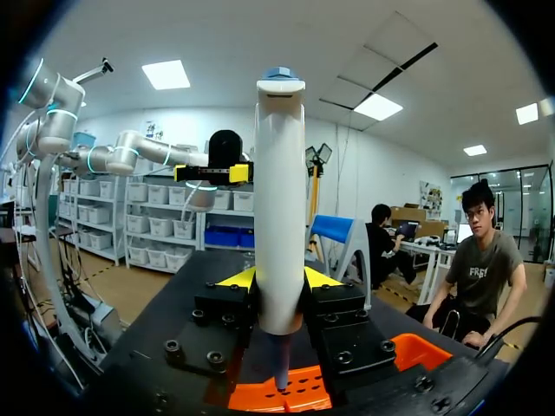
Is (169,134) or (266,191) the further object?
(169,134)

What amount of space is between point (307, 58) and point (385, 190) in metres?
2.788

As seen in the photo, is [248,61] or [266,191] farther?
[248,61]

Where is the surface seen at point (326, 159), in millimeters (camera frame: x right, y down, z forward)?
(581, -548, 2261)

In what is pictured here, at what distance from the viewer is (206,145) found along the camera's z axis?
2.067 m

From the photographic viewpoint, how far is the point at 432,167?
360.0 centimetres

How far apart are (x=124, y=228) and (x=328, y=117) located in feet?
11.882

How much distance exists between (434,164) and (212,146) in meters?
5.560

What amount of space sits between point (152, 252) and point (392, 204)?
13.766 ft

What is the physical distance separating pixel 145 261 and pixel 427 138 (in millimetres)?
5336

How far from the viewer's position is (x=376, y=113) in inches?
92.61

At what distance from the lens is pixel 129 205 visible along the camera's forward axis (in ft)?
7.171

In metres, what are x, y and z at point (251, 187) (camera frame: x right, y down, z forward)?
(-0.433, -0.215, 2.604)

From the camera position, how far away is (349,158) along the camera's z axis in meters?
3.054

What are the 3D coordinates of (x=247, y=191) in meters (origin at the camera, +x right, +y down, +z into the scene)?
(-0.479, -0.164, 2.583)

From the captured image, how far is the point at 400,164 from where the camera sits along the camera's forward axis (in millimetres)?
3322

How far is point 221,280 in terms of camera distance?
23.91 inches

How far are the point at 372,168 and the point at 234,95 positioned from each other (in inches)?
107.72

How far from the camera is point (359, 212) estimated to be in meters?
3.064

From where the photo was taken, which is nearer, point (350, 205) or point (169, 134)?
point (169, 134)

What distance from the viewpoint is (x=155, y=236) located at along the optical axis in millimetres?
1939

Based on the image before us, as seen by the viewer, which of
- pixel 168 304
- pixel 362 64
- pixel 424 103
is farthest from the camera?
pixel 424 103

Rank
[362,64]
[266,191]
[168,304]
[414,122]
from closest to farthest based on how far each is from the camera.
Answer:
[266,191], [168,304], [362,64], [414,122]
